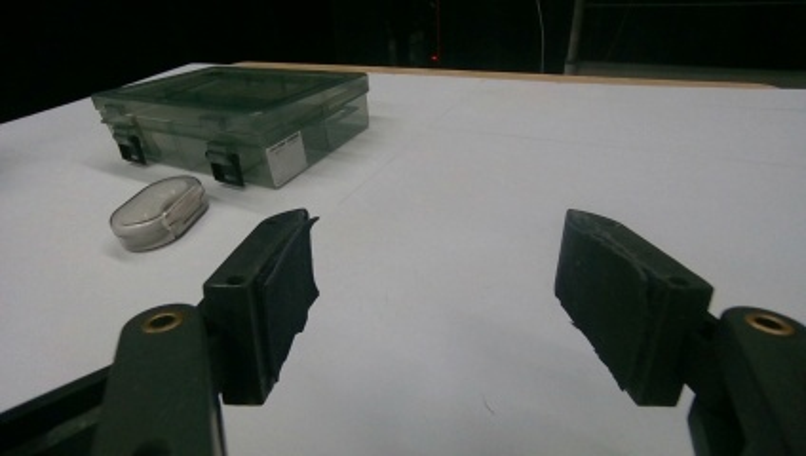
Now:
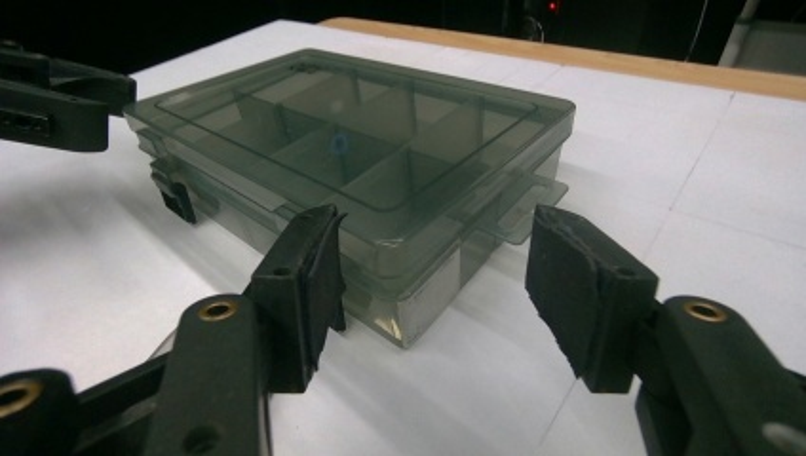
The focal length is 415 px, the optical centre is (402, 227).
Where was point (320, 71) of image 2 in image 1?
[223, 75]
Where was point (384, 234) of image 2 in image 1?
[254, 114]
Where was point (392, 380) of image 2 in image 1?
[270, 200]
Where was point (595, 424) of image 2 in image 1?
[365, 196]
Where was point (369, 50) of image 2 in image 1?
hidden
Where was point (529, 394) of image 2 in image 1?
[337, 193]
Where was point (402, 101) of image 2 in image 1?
[277, 87]
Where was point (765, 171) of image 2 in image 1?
[482, 107]
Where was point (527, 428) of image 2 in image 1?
[334, 202]
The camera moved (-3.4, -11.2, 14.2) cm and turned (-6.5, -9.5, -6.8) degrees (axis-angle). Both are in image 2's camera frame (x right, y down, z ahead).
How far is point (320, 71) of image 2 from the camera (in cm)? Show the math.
Match in image 1: (223, 75)
Lens distortion: small
Without the rotation = (223, 75) rotated by (6.5, 9.5, 6.8) degrees = (314, 12)
Shift in y = 12 − 71 = -59 px
Pixels from centre = 12 − 227 = -215 px
Depth = (focal length × move down − pixels from centre × move ahead) ÷ shift = (415 × (-11.2) − (-215) × 14.2) ÷ (-59) = (-4648 − (-3053)) ÷ (-59) = -1595 ÷ (-59) = 27.0 cm
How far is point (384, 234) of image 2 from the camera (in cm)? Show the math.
Match in image 1: (254, 114)
Lens distortion: small
Without the rotation = (254, 114) rotated by (6.5, 9.5, 6.8) degrees = (340, 55)
Shift in y = 55 − 234 = -179 px
Pixels from centre = 55 − 227 = -172 px
Depth = (focal length × move down − pixels from centre × move ahead) ÷ shift = (415 × (-11.2) − (-172) × 14.2) ÷ (-179) = (-4648 − (-2442.4)) ÷ (-179) = -2205.6 ÷ (-179) = 12.3 cm
